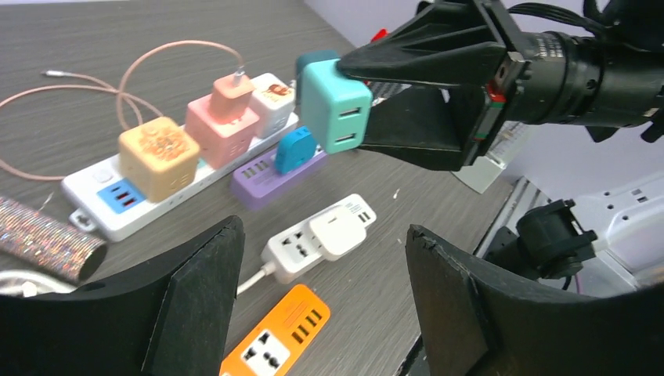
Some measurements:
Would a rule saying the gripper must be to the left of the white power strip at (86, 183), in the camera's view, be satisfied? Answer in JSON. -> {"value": "no"}
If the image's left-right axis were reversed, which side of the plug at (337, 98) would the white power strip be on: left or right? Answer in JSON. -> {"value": "right"}
